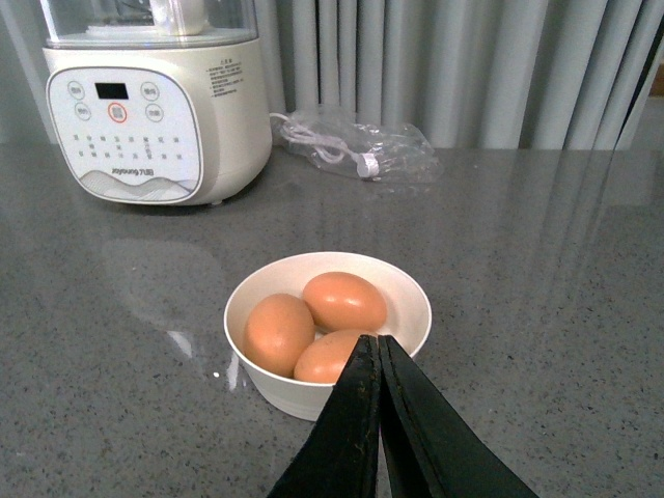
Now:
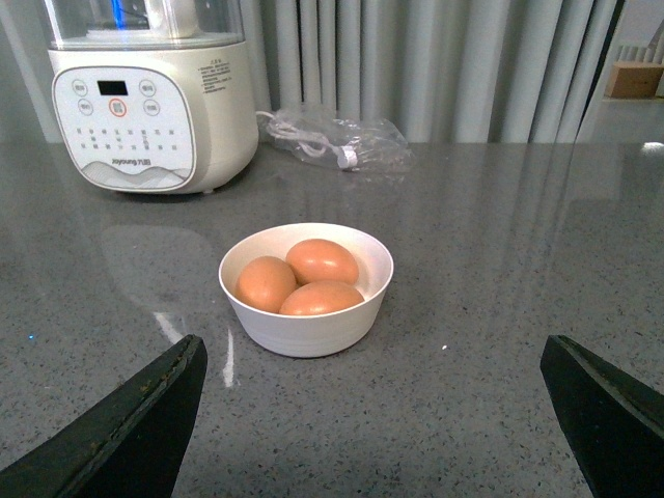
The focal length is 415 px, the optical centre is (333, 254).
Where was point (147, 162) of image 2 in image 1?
[150, 172]
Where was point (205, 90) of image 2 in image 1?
[214, 94]
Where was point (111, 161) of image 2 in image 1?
[111, 170]
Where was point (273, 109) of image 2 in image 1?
[288, 110]
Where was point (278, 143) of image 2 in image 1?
[293, 148]
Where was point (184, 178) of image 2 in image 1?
[190, 190]
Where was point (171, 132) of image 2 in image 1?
[176, 140]
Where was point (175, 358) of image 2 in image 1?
on the gripper
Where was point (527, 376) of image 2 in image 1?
[596, 455]
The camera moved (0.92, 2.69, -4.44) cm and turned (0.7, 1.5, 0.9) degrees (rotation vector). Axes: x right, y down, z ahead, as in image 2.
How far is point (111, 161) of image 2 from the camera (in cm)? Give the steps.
In image 1: (111, 170)
Lens distortion: small
Without the rotation = (111, 170) rotated by (-0.7, -1.5, -0.9) degrees = (96, 178)
Parallax in y = 178 - 161 = 17 px
Pixels from centre = 178 - 254 = -76 px
Depth = (focal length * move down - pixels from centre * move ahead) / parallax = (415 * 2.69 - (-76) * (-4.44)) / 17 = (1116.35 - 337.44) / 17 = 778.91 / 17 = 45.8 cm
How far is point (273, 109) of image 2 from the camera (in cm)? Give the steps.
In image 1: (288, 110)
Lens distortion: small
Without the rotation = (288, 110) rotated by (-0.7, -1.5, -0.9) degrees = (275, 116)
Parallax in y = 116 - 109 = 7 px, too small to triangulate
Estimated depth: about 72.9 cm
